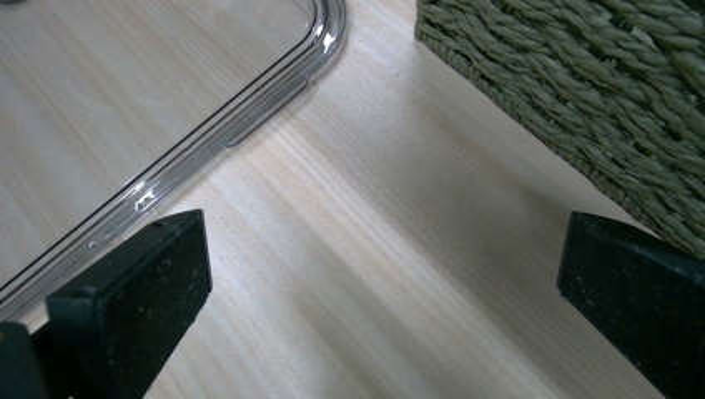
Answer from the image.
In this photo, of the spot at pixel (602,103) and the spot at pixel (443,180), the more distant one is the spot at pixel (443,180).
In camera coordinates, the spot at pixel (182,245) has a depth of 0.07 m.
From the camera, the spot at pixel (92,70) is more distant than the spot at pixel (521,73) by 0.05 m.
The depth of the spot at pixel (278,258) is 0.13 m.
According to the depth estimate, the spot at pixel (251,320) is 0.13 m from the camera.
